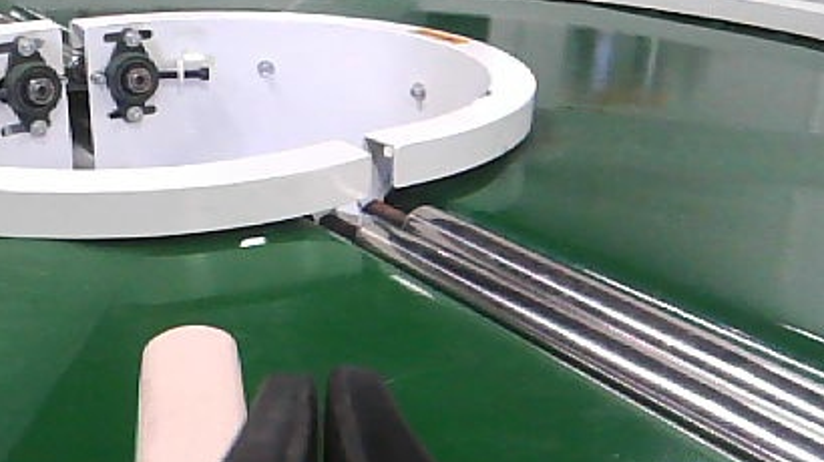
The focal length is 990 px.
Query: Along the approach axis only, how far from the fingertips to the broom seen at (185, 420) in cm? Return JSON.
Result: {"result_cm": 19.2}
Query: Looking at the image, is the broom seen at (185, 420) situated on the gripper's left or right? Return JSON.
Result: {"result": "left"}
